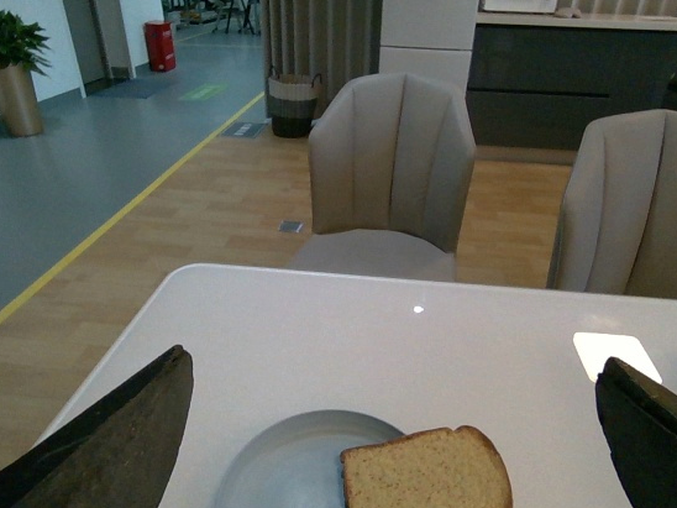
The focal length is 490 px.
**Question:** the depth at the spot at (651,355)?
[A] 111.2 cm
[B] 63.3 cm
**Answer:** [B] 63.3 cm

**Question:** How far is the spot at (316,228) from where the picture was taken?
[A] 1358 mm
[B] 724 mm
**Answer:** [A] 1358 mm

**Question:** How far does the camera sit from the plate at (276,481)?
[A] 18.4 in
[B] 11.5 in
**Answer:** [A] 18.4 in

